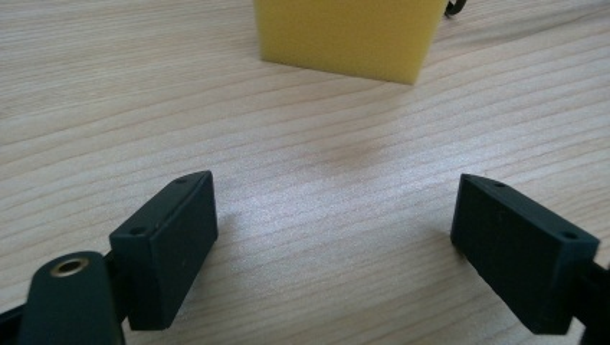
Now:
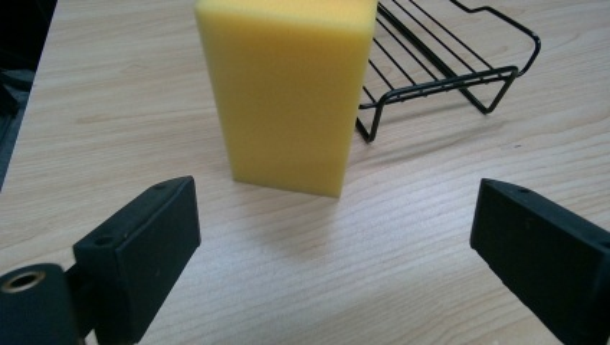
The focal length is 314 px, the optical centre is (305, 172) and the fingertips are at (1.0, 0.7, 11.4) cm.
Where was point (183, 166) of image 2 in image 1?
[191, 41]
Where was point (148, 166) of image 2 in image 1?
[143, 40]
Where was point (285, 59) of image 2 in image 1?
out of view
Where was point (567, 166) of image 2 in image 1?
out of view
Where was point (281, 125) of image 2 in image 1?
out of view
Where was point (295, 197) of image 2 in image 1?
[350, 83]
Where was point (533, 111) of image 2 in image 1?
out of view
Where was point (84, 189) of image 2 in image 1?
[54, 67]
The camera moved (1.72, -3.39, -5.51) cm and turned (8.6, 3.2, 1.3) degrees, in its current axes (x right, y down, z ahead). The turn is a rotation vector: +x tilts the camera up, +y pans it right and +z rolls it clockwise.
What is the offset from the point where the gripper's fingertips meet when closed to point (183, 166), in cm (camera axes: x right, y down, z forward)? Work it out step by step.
In image 1: (191, 41)
Lens distortion: small
Corrected for the turn = (191, 41) rotated by (-8.6, -3.2, -1.3) degrees = (174, 94)
Parallax in y = 94 - 166 = -72 px
Pixels from centre = 94 - 172 = -78 px
Depth = (focal length * move down - pixels from centre * move ahead) / parallax = (314 * (-3.39) - (-78) * (-5.51)) / (-72) = (-1064.46 - 429.78) / (-72) = -1494.24 / (-72) = 20.8 cm
Right of the camera = (x - centre x) * depth / focal length = (183 - 305) * 20.8 / 314 = -8.1 cm
Down from the camera = (y - centre y) * depth / focal length = (166 - 172) * 20.8 / 314 = -0.4 cm
Offset = (right, down, depth) - fingertips = (-8.1, -0.4, 20.8) - (1.0, 0.7, 11.4) = (-9.1, -1.1, 9.4) cm
Between the fingers? no
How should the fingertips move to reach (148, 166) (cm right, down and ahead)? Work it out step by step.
In image 1: (143, 40)
Lens distortion: small
Corrected for the turn = (143, 40) rotated by (-8.6, -3.2, -1.3) degrees = (126, 93)
Parallax in y = 93 - 166 = -73 px
Pixels from centre = 93 - 172 = -79 px
Depth = (focal length * move down - pixels from centre * move ahead) / parallax = (314 * (-3.39) - (-79) * (-5.51)) / (-73) = (-1064.46 - 435.29) / (-73) = -1499.75 / (-73) = 20.5 cm
Right of the camera = (x - centre x) * depth / focal length = (148 - 305) * 20.5 / 314 = -10.2 cm
Down from the camera = (y - centre y) * depth / focal length = (166 - 172) * 20.5 / 314 = -0.4 cm
Offset = (right, down, depth) - fingertips = (-10.2, -0.4, 20.5) - (1.0, 0.7, 11.4) = (-11.2, -1.1, 9.1) cm
Between the fingers? no
